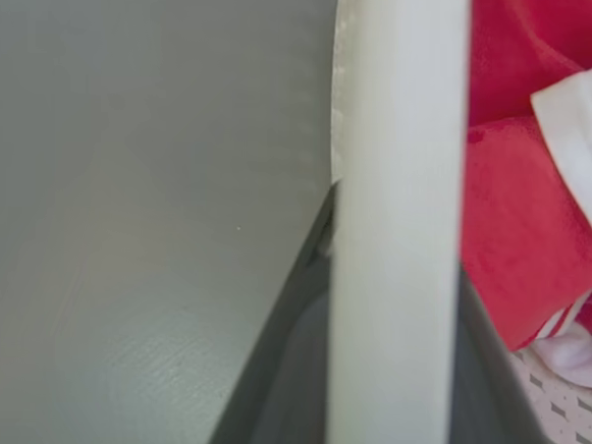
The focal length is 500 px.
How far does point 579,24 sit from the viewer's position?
12.9 centimetres

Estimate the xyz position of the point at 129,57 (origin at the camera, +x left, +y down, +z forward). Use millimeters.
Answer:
(65, -65, 198)

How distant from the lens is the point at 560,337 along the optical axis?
7.02 inches

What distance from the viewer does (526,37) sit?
0.13 metres

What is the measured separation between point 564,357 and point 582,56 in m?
0.11

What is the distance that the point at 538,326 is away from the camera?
15.0 centimetres

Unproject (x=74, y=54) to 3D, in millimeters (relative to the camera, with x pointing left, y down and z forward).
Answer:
(85, -65, 197)

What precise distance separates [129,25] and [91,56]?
1.9cm

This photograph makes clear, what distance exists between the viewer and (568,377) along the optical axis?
0.588 ft

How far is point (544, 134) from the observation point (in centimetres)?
13.0

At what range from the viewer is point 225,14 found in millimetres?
199

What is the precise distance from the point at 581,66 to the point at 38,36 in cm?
19.6

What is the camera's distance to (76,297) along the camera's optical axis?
0.21 meters
